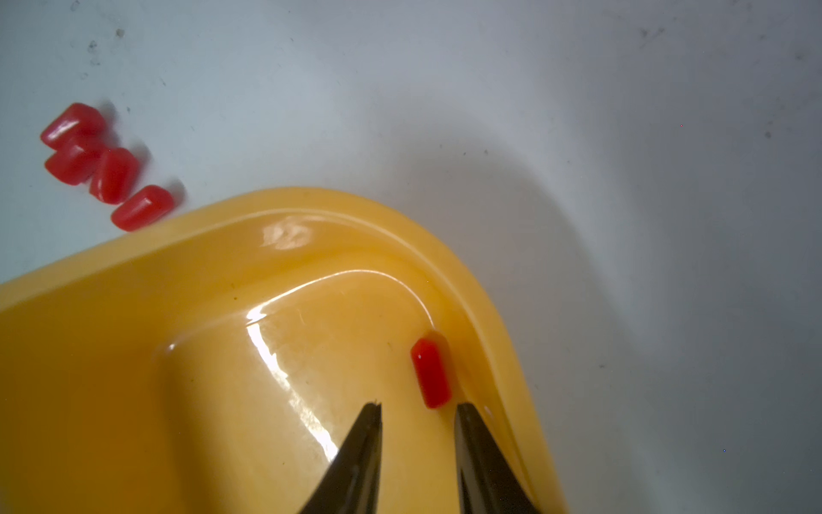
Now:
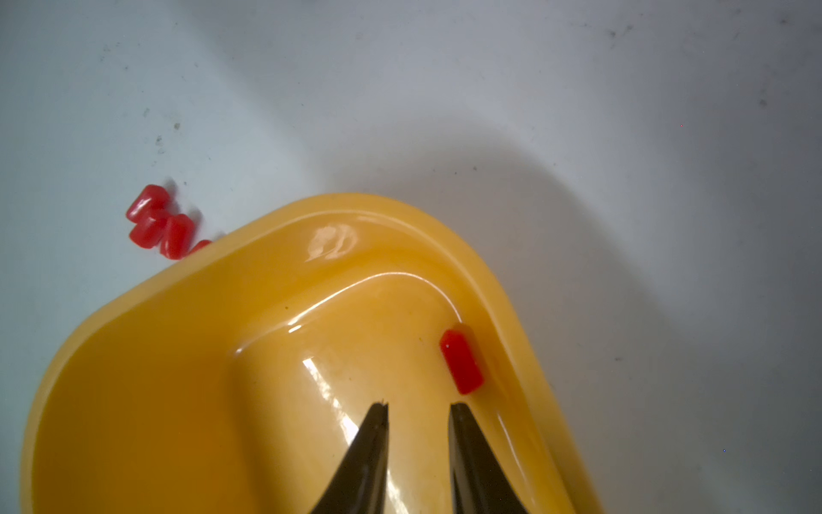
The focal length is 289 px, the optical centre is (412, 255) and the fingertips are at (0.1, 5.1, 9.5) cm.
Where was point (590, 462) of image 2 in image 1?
[561, 468]
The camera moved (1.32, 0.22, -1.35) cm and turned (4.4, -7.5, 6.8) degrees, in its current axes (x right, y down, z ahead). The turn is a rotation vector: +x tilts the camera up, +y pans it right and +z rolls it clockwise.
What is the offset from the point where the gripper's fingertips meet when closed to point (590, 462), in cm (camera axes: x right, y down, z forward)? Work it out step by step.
In image 1: (561, 468)
Lens distortion: small
Without the rotation = (561, 468) rotated by (-4.4, 7.5, -6.8) degrees = (655, 501)
Parallax in x = 655 - 590 = 65 px
Pixels from centre = 655 - 412 = 243 px
Depth = (focal length × move right - pixels from centre × move ahead) / parallax = (289 × 1.32 - 243 × (-1.35)) / 65 = (381.48 - (-328.05)) / 65 = 709.53 / 65 = 10.9 cm
Right of the camera ≈ 6.7 cm
Down from the camera ≈ 7.3 cm
From the fingertips = (right, down, depth) - fingertips = (6.7, 7.3, 10.9) - (0.1, 5.1, 9.5) = (6.6, 2.2, 1.4) cm
Between the fingers? no
